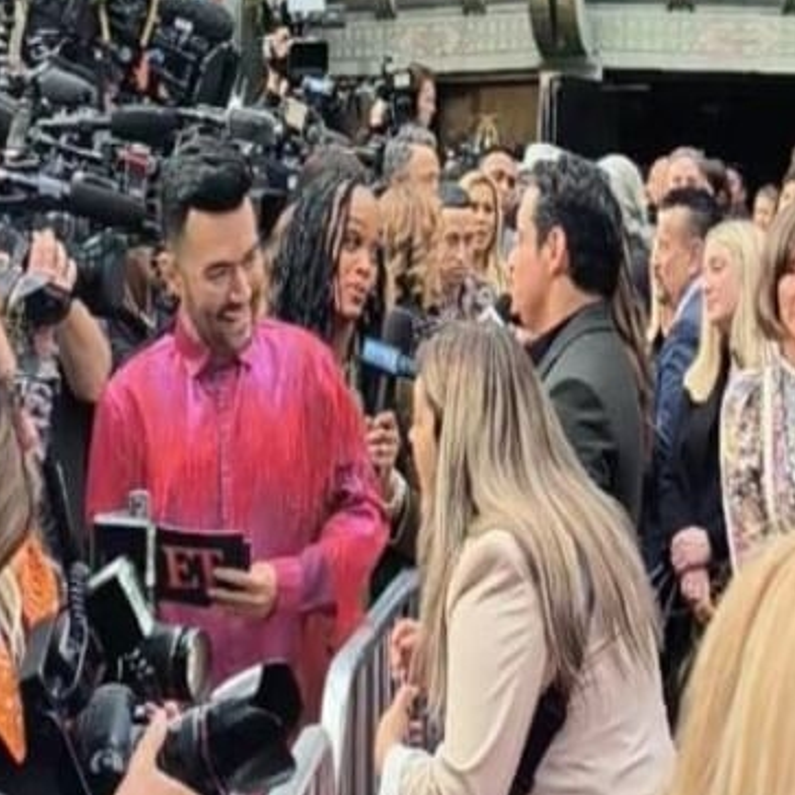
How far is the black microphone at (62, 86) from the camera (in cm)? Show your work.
Edges: (35, 84), (97, 90)
Real size across the view ≈ 11.6 cm
Size in the image = sqrt((97 - 35)^2 + (90 - 84)^2) = 62 px
Focal length ≈ 2520 px
Depth = focal length * real size / size in the image = 2520 * 11.6 / 62 = 471.5 cm
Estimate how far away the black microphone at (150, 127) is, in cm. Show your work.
Edges: (109, 114), (179, 132)
Real size across the view ≈ 13.6 cm
Size in the image = sqrt((179 - 109)^2 + (132 - 114)^2) = 72 px
Depth = focal length * real size / size in the image = 2520 * 13.6 / 72 = 476.0 cm
